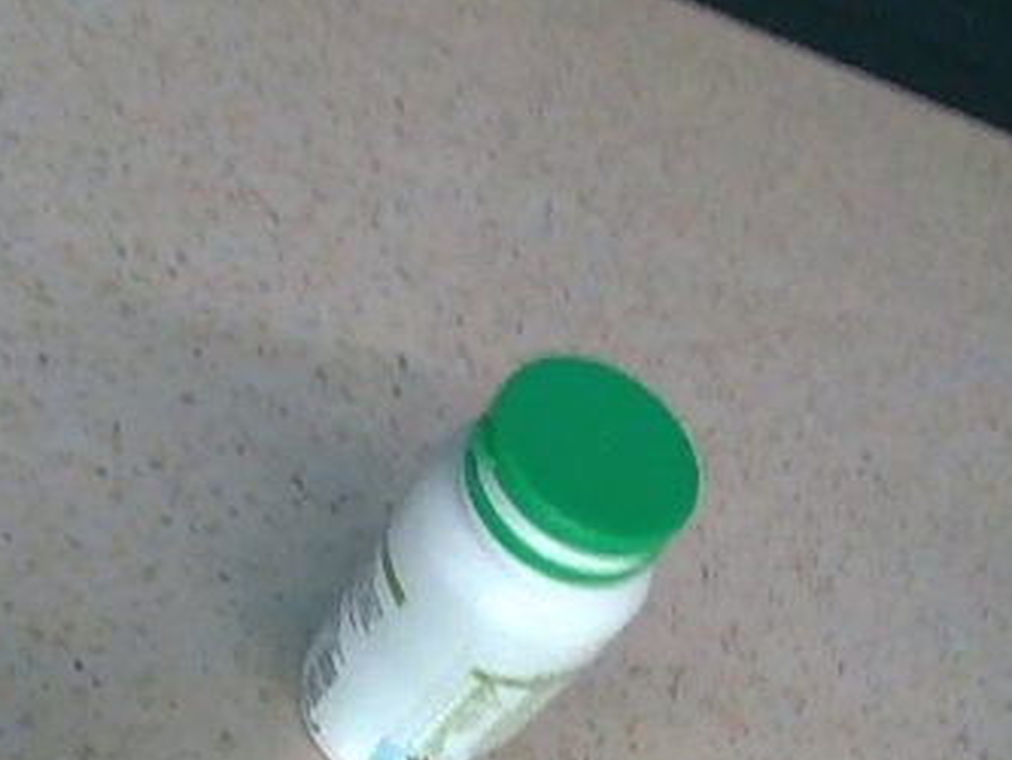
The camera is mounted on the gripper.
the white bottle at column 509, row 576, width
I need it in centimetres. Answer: Approximately 4.6 centimeters.
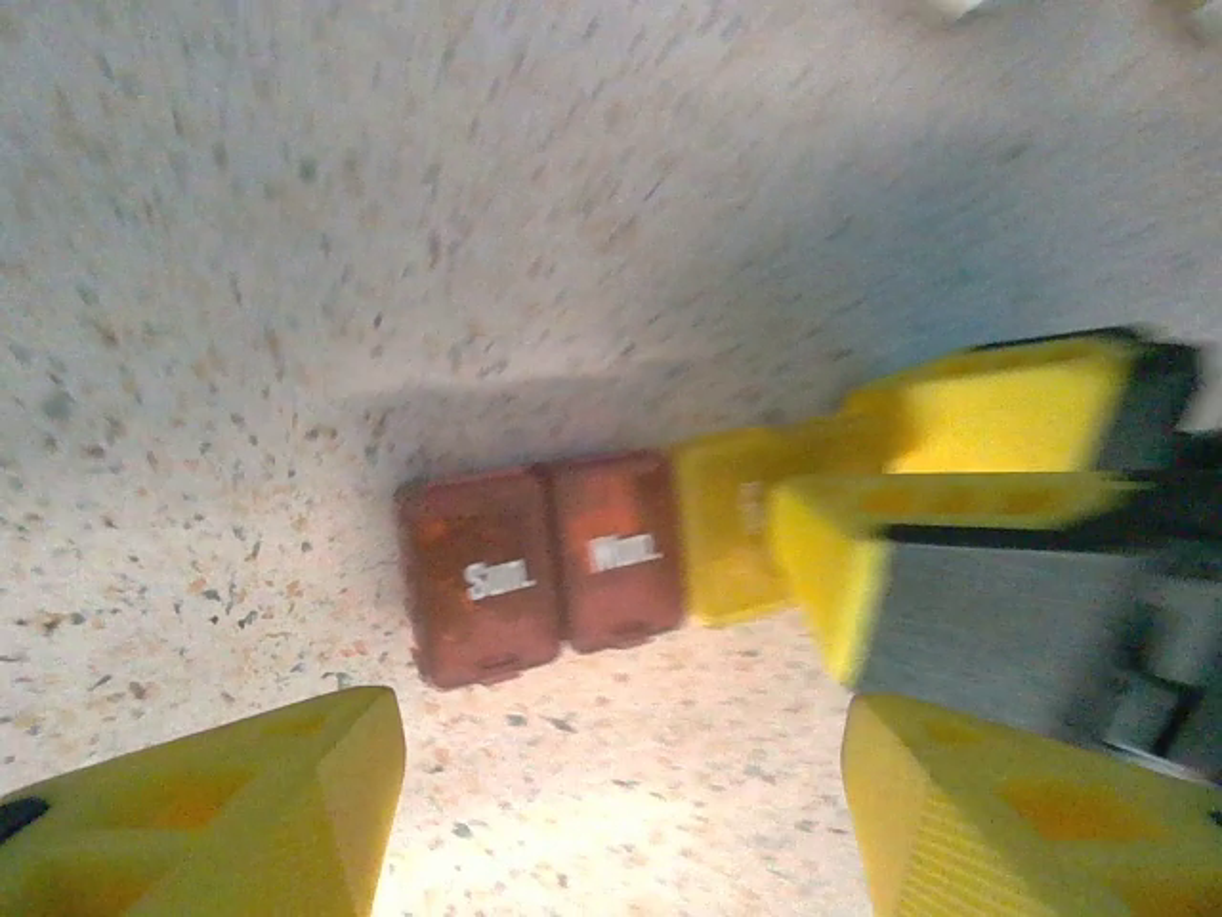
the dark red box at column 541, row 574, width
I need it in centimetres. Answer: Approximately 2.8 centimeters.
